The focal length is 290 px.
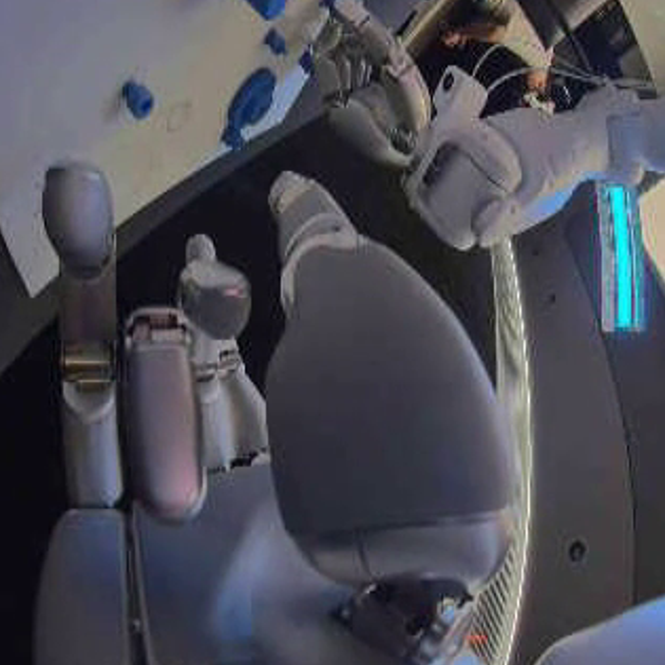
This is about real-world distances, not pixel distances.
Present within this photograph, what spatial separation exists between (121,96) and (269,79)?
0.567 feet

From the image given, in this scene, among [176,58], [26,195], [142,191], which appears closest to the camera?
[26,195]

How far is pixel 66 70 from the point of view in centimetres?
5.8

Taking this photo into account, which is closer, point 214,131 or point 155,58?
point 155,58

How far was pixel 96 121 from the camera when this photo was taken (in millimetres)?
92

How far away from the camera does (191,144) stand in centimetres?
21.4

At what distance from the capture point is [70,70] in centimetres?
5.9

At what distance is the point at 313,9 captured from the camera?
19.2 cm

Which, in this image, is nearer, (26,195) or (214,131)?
(26,195)

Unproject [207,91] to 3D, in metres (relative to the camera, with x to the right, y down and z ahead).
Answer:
(-0.090, -0.148, 0.170)

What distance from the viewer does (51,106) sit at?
0.204ft

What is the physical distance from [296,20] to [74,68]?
20.4cm

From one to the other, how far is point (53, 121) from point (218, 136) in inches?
8.23

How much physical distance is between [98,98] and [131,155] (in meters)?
0.067

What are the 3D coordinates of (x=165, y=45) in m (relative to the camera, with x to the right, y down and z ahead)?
(-0.081, -0.118, 0.097)

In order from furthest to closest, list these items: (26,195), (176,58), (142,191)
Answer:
1. (142,191)
2. (176,58)
3. (26,195)

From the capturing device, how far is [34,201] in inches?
3.38

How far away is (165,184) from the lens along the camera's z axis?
0.745 feet

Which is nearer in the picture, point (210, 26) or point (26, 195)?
point (26, 195)

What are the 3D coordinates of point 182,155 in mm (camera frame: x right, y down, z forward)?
(-135, -131, 215)

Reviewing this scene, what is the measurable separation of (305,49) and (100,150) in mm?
247

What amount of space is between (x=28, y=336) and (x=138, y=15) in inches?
9.98

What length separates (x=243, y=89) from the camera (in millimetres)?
212
